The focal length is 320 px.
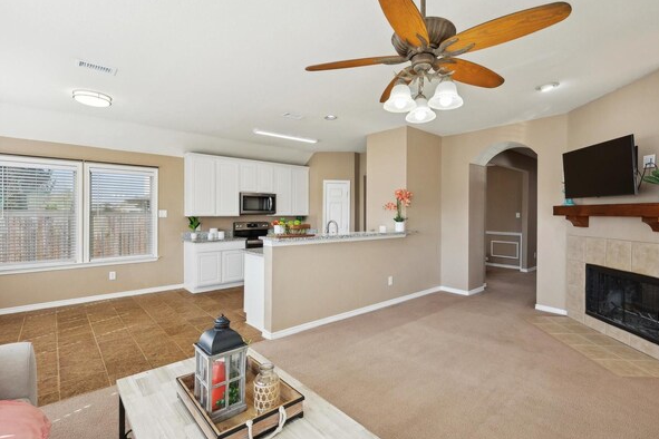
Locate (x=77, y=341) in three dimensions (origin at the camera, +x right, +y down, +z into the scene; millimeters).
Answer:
(-2689, 1304, 3491)

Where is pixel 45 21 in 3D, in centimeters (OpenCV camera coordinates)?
(-200, -139, 228)

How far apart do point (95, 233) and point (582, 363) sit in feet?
21.0

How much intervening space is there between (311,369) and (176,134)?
4.39 metres

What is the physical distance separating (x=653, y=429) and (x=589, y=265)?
2.22 metres

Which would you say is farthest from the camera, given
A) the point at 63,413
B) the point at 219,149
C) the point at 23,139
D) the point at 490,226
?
the point at 490,226

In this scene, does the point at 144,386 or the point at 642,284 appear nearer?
the point at 144,386

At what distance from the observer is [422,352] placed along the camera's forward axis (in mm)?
3171

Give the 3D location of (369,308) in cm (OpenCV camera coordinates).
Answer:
(57, 125, 449)

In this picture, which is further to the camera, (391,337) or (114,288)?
(114,288)

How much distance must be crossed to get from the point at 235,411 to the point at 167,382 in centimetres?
56

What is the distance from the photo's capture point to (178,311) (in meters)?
4.52

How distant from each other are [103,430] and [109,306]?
310 centimetres

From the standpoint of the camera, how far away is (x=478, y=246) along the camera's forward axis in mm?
5470

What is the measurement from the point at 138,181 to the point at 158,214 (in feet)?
2.06

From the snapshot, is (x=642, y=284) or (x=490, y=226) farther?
(x=490, y=226)

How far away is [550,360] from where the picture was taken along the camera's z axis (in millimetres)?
2978

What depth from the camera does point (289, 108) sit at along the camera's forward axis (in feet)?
13.5

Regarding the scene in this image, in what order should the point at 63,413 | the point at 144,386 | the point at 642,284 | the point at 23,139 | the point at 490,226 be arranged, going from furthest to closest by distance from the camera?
the point at 490,226, the point at 23,139, the point at 642,284, the point at 63,413, the point at 144,386

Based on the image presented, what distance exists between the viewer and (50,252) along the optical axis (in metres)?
4.68

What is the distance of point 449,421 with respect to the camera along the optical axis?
2137 millimetres

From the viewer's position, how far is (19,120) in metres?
4.21

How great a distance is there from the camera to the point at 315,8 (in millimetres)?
2091
